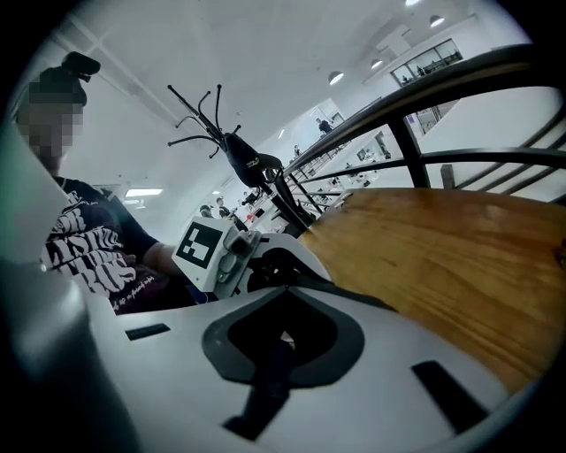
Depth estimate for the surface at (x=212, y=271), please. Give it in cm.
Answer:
14.0 centimetres
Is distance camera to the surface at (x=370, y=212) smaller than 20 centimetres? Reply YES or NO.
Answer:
NO
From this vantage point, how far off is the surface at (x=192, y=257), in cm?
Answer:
13.8 centimetres
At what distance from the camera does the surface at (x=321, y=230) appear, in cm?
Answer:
57.8 centimetres
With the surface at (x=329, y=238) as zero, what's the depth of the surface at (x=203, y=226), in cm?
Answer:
-34.1 centimetres
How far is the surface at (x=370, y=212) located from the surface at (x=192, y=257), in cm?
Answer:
50.2 centimetres
